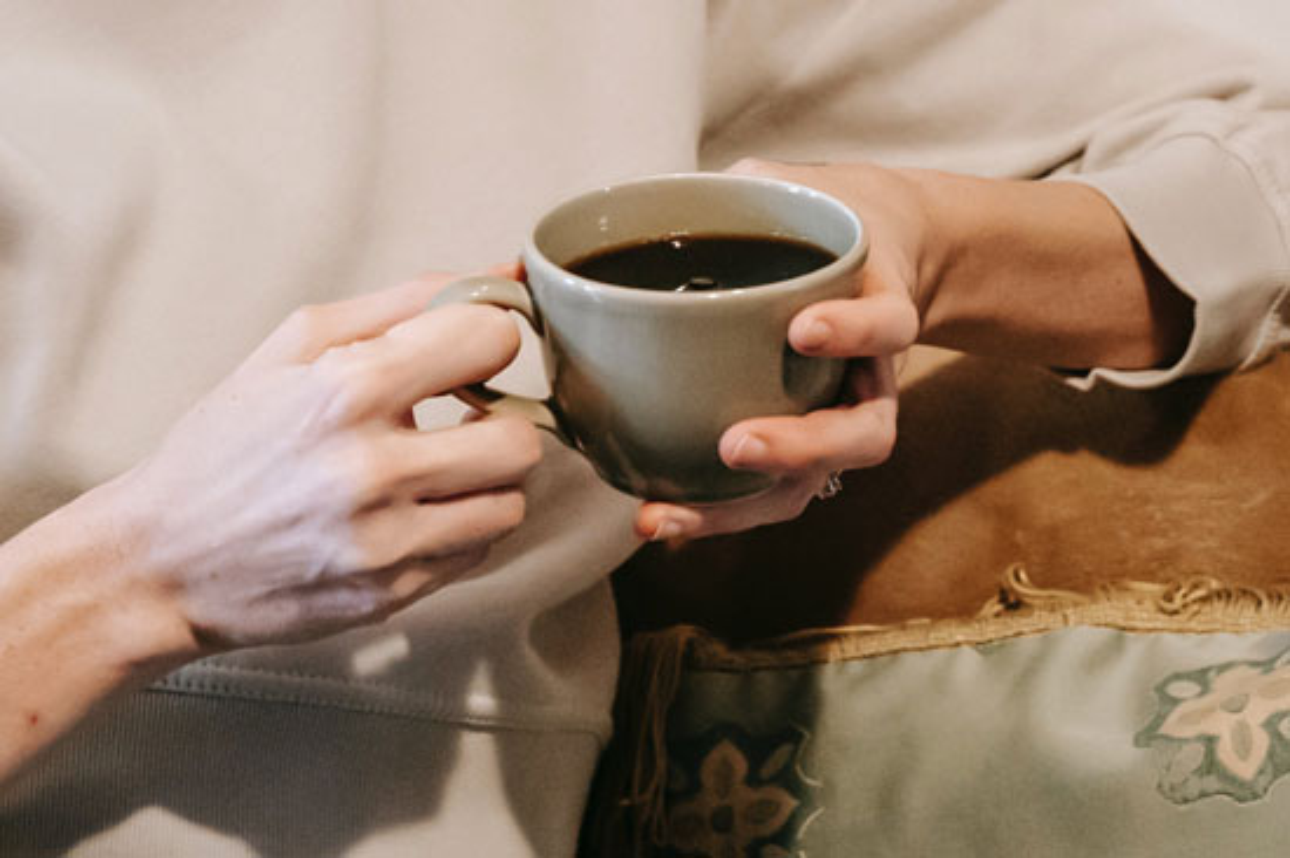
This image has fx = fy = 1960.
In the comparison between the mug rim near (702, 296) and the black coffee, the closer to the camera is the mug rim.
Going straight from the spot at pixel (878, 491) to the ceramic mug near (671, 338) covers 27cm.
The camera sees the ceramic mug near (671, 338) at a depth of 50cm.
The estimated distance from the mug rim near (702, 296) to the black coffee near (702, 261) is 8cm.
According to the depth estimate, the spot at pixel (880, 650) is 72cm from the camera.
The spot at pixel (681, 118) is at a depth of 72cm.
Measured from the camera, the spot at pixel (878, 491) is 75cm away.
